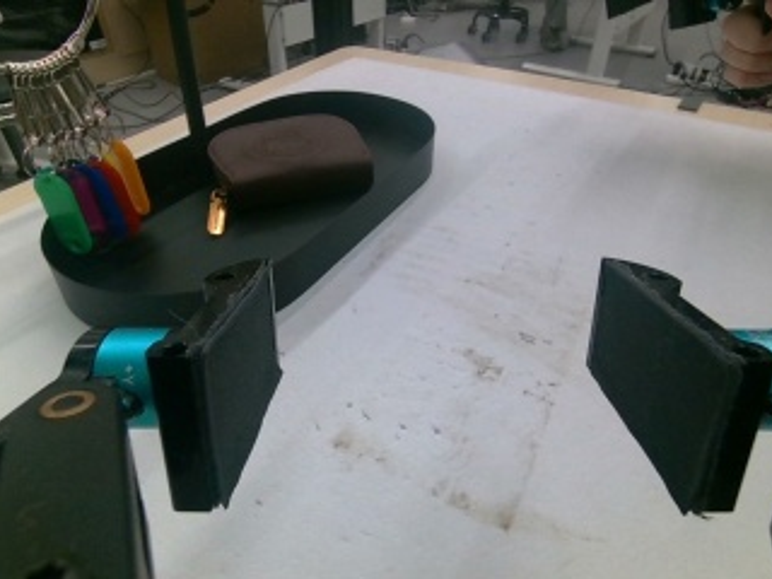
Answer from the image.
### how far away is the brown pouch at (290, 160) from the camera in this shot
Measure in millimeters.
353 millimeters

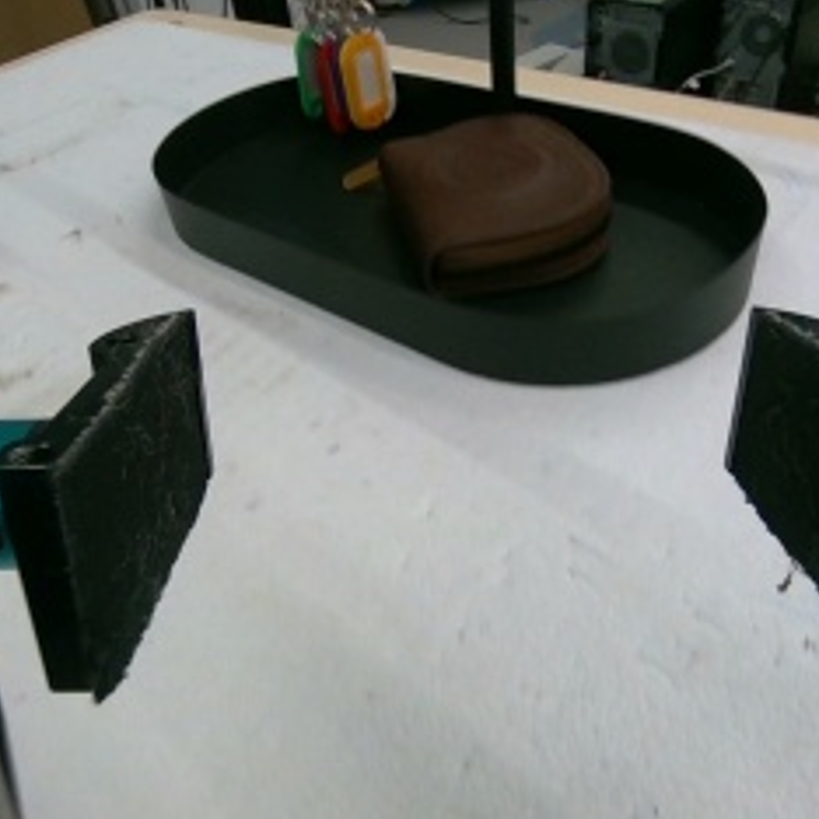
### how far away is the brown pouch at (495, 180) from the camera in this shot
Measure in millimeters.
314 millimeters

